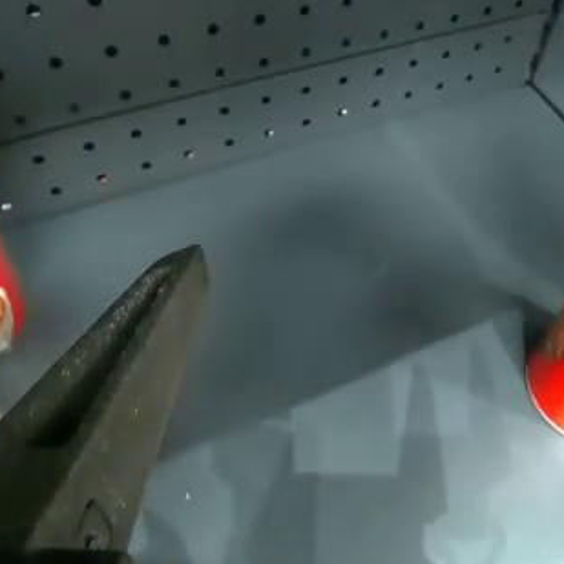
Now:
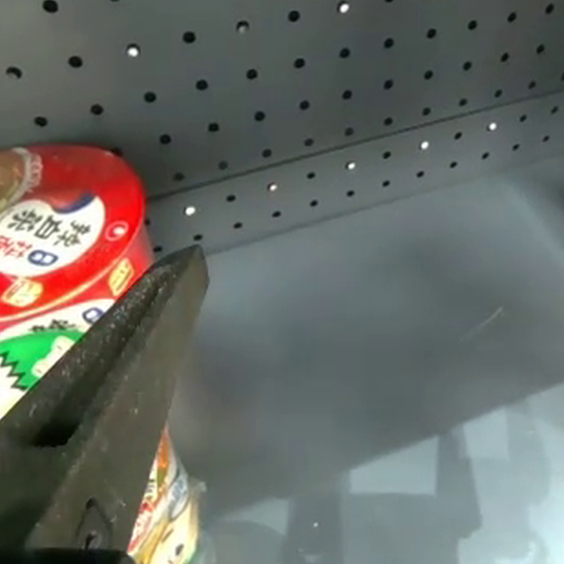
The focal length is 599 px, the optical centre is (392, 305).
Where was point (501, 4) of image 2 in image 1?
out of view
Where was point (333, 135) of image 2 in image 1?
[201, 76]
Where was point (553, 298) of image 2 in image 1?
[445, 251]
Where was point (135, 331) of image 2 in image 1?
on the gripper
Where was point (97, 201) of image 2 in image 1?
out of view
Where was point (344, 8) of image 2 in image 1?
out of view
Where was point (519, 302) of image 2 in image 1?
[409, 255]
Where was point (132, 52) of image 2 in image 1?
out of view
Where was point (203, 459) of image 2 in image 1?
hidden
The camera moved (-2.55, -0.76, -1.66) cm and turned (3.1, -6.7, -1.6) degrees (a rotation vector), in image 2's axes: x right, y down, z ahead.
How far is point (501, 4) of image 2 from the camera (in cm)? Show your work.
In image 1: out of view, so can't triangulate
Depth ~ 31.8 cm
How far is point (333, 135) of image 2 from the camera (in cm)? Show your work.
In image 1: (201, 76)
Lens distortion: small
Without the rotation = (201, 76) rotated by (-3.1, 6.7, 1.6) degrees = (284, 114)
Parallax in x = 284 - 333 = -49 px
Pixels from centre = 284 - 392 = -108 px
Depth = (focal length * move right - pixels from centre * move ahead) / parallax = (599 * (-2.55) - (-108) * (-1.66)) / (-49) = (-1527.45 - 179.28) / (-49) = -1706.73 / (-49) = 34.8 cm
